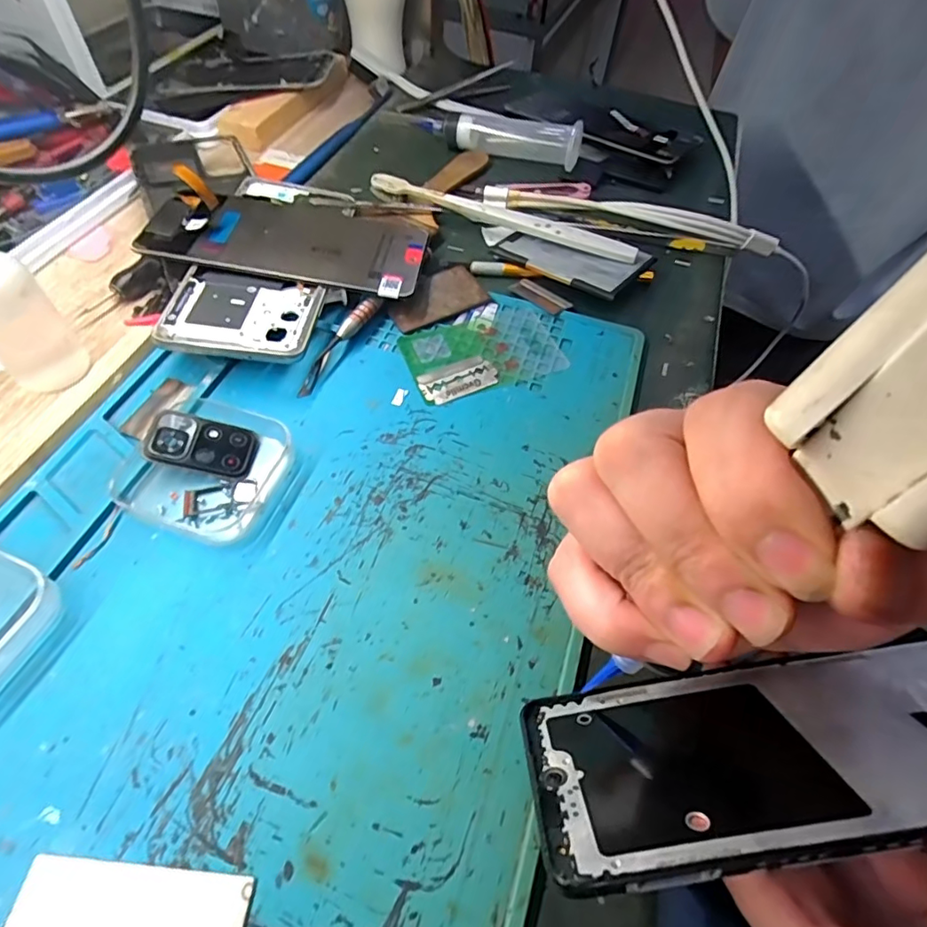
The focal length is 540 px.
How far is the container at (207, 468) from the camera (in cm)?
24.1
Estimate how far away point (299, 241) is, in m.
0.320
